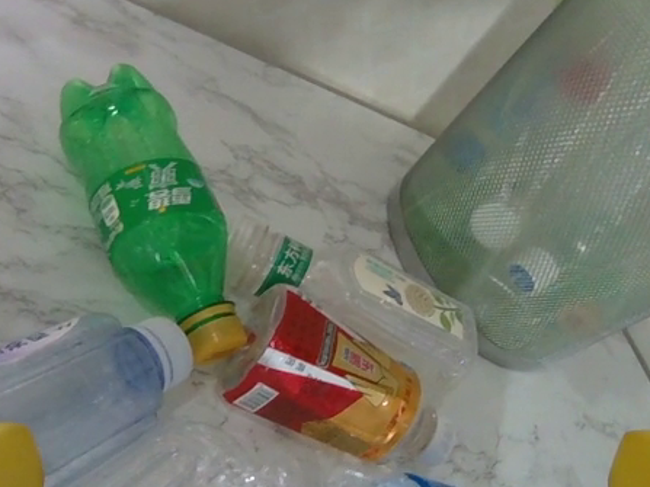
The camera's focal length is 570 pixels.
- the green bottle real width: 0.06 meters
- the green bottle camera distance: 0.26 meters
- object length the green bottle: 0.15 meters
